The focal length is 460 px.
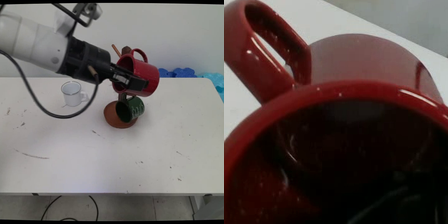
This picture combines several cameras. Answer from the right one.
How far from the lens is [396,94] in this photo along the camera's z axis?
0.132 metres

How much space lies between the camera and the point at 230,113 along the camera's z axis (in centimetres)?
56.9

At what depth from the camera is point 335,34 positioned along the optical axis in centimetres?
70.2

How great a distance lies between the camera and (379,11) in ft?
3.925

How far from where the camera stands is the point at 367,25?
0.727 meters

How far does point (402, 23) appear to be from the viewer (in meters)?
1.198

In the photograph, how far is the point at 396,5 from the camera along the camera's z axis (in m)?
1.165

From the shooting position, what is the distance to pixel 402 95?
132 millimetres

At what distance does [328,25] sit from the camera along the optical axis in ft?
2.332

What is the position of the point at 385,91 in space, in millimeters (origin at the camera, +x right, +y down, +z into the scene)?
(14, -6, 132)
